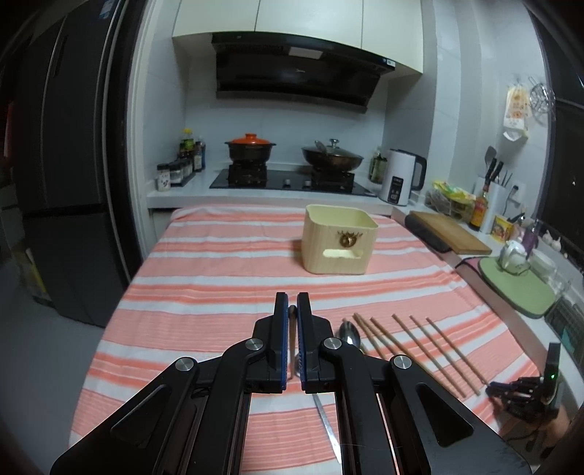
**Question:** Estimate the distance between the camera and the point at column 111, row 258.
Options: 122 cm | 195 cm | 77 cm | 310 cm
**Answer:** 77 cm

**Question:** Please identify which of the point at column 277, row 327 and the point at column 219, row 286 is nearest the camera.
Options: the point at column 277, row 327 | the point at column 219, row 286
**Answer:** the point at column 277, row 327

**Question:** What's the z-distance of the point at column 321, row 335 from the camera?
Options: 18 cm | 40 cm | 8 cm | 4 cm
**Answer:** 8 cm

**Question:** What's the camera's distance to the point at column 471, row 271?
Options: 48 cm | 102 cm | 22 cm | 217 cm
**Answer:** 48 cm

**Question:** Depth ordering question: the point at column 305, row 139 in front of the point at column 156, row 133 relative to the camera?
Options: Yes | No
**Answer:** No

